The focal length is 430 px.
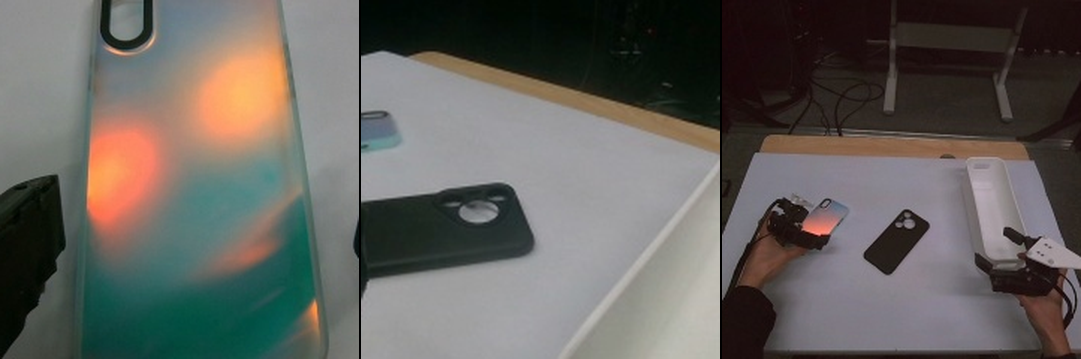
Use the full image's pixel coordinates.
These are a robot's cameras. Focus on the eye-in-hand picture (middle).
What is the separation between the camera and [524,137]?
43.8 centimetres

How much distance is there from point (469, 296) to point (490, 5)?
1.476 m

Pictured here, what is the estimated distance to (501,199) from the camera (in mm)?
334

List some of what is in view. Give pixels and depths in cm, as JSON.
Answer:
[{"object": "tray", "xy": [702, 284], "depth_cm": 27.1}]

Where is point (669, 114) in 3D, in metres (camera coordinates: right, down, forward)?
(0.561, -0.286, 1.954)

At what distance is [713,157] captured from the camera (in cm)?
41.9

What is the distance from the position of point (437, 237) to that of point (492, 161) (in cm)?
12.3

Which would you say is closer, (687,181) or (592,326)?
(592,326)

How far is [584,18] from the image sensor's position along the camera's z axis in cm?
153.2

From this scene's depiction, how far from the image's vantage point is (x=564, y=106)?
0.509m

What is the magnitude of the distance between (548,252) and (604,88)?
1.522m

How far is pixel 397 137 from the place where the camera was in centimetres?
41.5

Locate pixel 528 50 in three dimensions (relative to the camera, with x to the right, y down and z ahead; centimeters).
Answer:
(-4.8, -48.1, 162.7)

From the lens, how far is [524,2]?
1538 millimetres

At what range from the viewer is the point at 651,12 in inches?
78.11

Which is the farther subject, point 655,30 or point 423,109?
point 655,30

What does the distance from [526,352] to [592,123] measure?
0.960 ft

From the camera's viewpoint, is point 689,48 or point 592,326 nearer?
point 592,326
